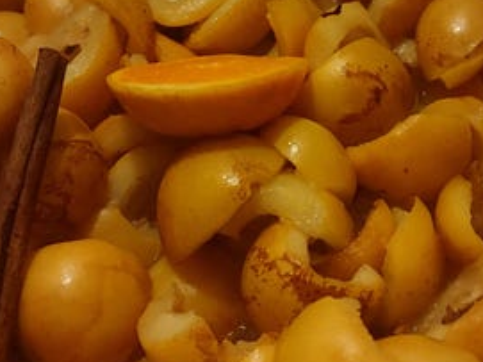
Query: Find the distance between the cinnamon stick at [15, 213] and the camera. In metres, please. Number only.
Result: 0.442
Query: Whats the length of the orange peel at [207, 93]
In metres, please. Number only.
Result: 0.044
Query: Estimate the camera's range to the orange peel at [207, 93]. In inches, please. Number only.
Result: 17.5
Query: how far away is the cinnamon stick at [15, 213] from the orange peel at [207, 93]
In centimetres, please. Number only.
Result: 5.3
